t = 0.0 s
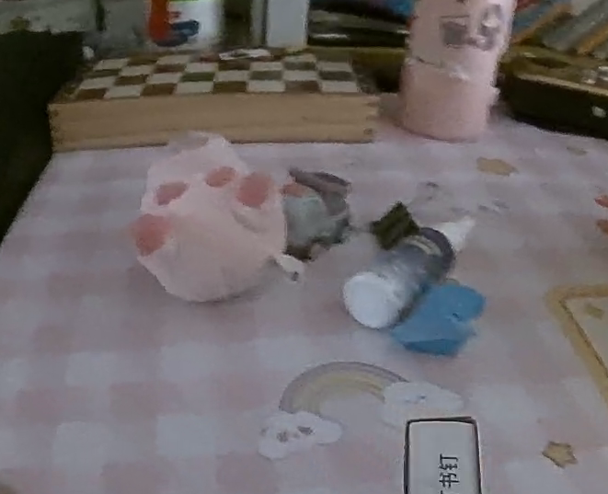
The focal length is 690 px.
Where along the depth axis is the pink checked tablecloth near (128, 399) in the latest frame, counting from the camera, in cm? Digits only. 33.0
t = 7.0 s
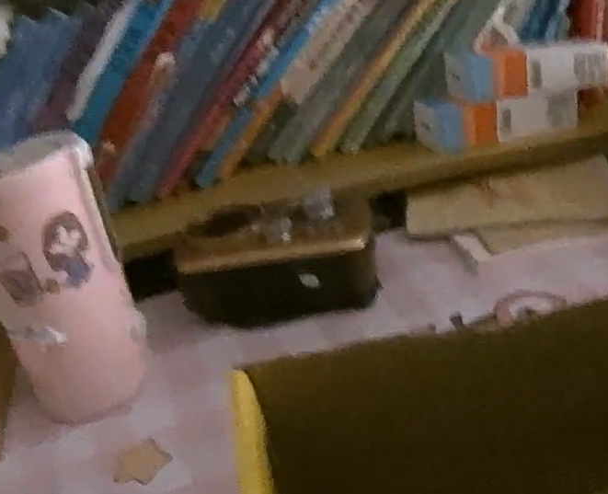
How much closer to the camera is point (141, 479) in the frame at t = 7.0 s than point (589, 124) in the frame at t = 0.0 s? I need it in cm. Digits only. 29.0
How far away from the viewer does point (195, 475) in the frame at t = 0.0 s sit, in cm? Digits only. 29.0
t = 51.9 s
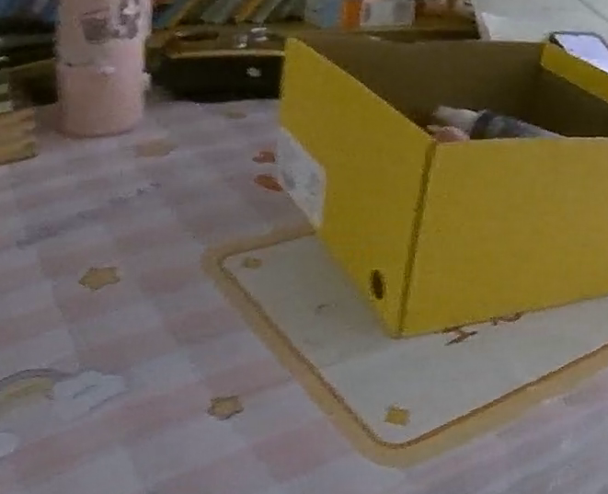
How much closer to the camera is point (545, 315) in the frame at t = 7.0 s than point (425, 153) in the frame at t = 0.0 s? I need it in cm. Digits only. 34.9
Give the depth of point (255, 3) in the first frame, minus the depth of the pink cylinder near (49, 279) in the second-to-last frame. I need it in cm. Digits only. 34.9
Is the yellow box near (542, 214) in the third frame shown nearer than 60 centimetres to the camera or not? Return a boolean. true
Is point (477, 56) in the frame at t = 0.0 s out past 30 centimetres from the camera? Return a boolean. true
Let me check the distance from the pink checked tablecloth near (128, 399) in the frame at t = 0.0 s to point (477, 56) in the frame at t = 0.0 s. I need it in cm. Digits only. 41.8
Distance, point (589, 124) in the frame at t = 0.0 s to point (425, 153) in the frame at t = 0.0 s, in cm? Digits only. 19.7
